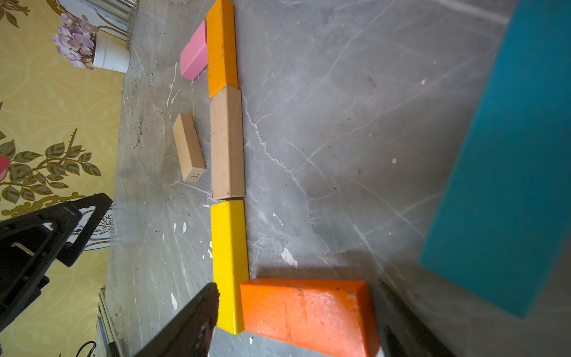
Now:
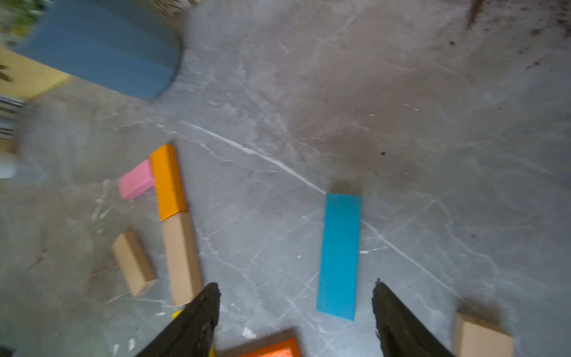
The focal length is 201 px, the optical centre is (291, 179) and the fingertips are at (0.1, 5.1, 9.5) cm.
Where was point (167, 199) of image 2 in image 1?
[217, 69]
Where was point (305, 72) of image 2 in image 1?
out of view
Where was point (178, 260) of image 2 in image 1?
[219, 146]
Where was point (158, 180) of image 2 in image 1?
[210, 45]
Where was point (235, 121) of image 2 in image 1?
out of view
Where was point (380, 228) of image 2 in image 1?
out of view
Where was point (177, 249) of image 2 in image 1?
[220, 132]
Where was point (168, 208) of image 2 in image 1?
[216, 81]
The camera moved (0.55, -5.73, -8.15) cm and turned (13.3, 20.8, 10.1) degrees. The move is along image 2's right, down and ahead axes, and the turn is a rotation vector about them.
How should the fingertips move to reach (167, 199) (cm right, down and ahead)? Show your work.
Match in image 1: (217, 69)
Lens distortion: small, but non-square pixels can throw off triangulation
Depth by eye ≈ 24.3 cm
Right of the camera ≈ -15.1 cm
Down from the camera ≈ 2.2 cm
Offset = (right, down, depth) - fingertips = (-15.1, 2.2, 24.3) - (0.1, 5.1, 9.5) = (-15.2, -2.9, 14.8) cm
Is that point where the fingertips would close? no
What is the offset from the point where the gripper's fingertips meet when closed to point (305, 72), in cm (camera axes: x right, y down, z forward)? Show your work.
Match in image 1: out of view, so can't triangulate
Depth by eye ≈ 22.1 cm
Right of the camera ≈ 1.5 cm
Down from the camera ≈ -11.0 cm
Offset = (right, down, depth) - fingertips = (1.5, -11.0, 22.1) - (0.1, 5.1, 9.5) = (1.4, -16.1, 12.6) cm
Is that point where the fingertips would close? no
